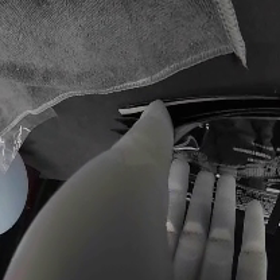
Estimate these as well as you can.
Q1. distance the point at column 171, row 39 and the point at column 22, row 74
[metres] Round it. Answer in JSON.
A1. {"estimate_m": 0.13}

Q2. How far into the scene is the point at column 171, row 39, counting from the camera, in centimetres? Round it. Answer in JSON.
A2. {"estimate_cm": 9}

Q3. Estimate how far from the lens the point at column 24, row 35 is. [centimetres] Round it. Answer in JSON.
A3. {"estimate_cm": 11}

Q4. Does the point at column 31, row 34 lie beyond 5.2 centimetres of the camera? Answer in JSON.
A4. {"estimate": true}

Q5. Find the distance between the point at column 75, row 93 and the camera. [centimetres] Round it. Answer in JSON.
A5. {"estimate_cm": 15}

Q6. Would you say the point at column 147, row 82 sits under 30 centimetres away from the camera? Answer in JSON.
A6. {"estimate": true}

